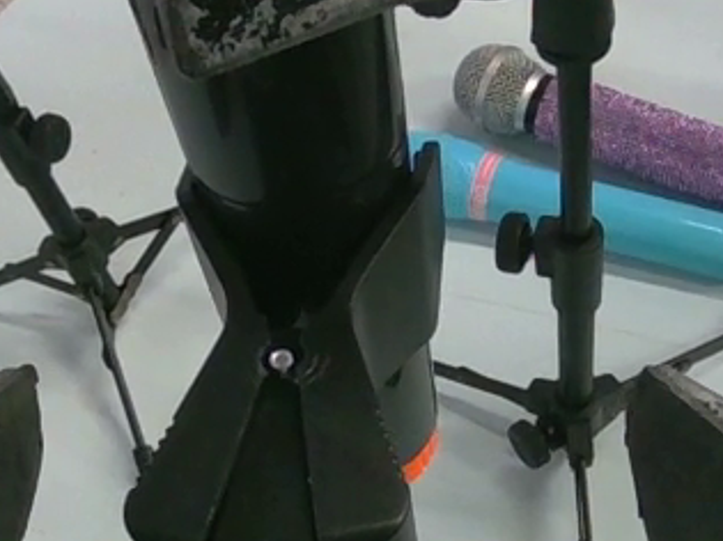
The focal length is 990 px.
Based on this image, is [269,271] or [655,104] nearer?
[269,271]

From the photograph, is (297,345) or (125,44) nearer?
(297,345)

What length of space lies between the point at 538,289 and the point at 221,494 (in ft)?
1.315

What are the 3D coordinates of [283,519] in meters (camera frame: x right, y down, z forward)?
(-0.010, 0.033, 0.129)

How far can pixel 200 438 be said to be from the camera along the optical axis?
13.9 centimetres

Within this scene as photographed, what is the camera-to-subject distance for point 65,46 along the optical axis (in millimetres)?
718

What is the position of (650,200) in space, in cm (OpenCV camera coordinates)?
(14.6, -3.6, 50.3)

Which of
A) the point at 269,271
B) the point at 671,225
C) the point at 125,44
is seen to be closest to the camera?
the point at 269,271

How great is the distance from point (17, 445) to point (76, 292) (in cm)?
38.0

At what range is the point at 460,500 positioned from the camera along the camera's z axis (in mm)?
453

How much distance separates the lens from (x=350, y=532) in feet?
0.409

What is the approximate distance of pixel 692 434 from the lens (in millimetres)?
122

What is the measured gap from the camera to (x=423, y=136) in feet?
1.935

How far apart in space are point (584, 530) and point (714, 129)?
22.7 centimetres

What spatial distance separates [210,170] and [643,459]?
2.99 inches

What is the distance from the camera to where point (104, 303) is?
526 mm

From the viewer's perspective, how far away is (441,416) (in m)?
0.481

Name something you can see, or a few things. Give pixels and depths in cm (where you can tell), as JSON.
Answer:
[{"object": "glittery purple microphone", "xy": [717, 154], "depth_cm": 50.7}, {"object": "cyan-blue microphone", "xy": [618, 223]}]
